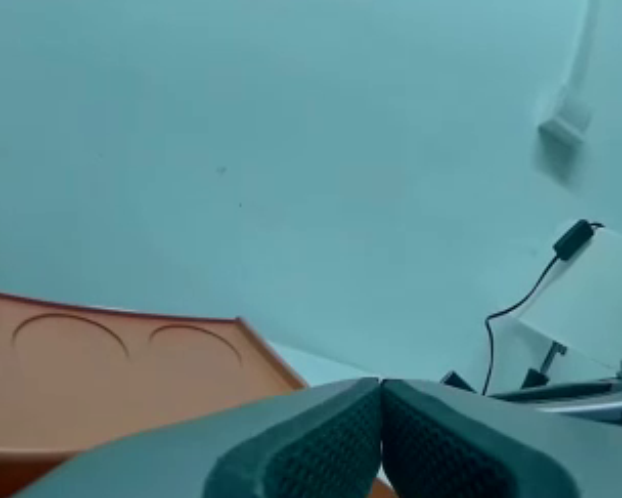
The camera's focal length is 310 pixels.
Depth-wise, how much farther is point column 422, row 183 than point column 500, row 406? Answer: 41.1cm
From this vantage point, how far off is point column 373, row 11? Answer: 46.6cm
Looking at this photo, what's the depth of point column 293, row 187? Answer: 50.8cm
What's the depth of point column 385, row 160 in this frame? Answer: 49.0cm
Depth reading at point column 369, row 42? Answer: 47.3cm
Compute the depth of point column 228, row 175 in camera coordinates. Answer: 51.7cm
distance from point column 369, row 42 to point column 373, row 11? Answer: 6.9cm
